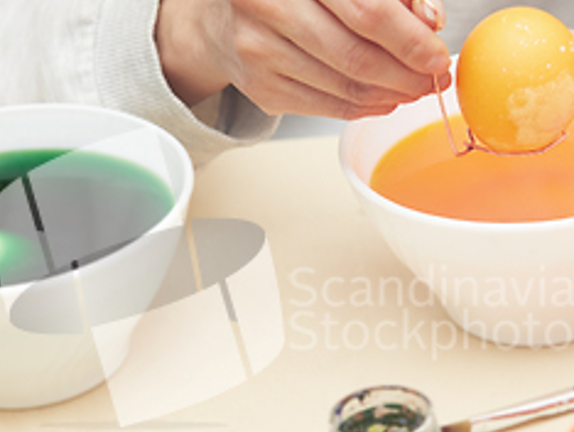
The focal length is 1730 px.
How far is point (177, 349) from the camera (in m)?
0.66
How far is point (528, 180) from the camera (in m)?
0.66
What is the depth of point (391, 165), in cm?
68.3
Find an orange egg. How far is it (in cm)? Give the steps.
Pixel: (518, 79)
Edges: (508, 153), (528, 8)
Apparent size = √((528 - 508)² + (153 - 8)²) = 146 px
Actual size ≈ 5.5 cm
Distance from the camera = focal length · actual size / apparent size = 1730 · 5.5 / 146 = 65.2 cm
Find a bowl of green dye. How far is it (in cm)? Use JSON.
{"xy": [13, 244], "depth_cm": 64.8}
